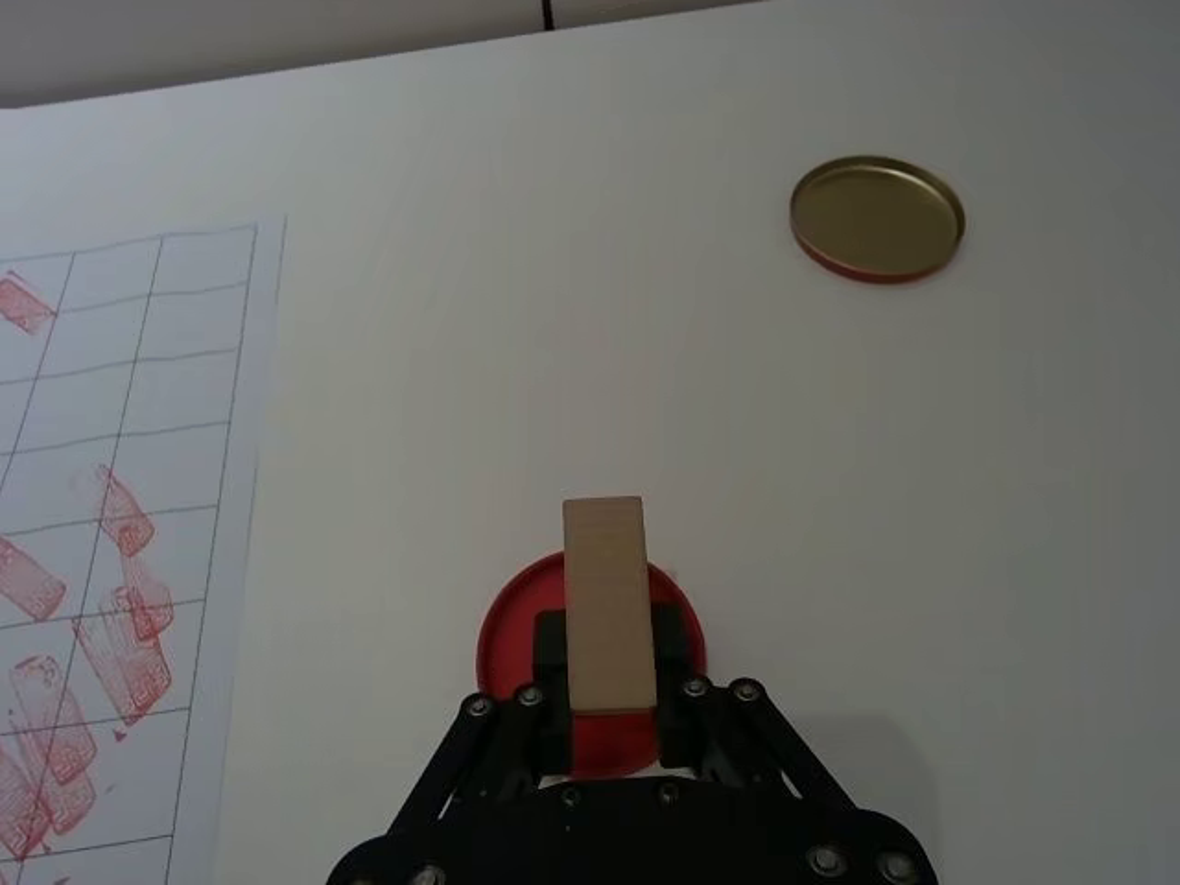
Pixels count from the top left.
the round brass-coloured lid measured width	2.7 inches.
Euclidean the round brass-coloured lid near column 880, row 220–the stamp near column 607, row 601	8.5 inches.
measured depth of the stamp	6.3 inches.
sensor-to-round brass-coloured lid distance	11.5 inches.
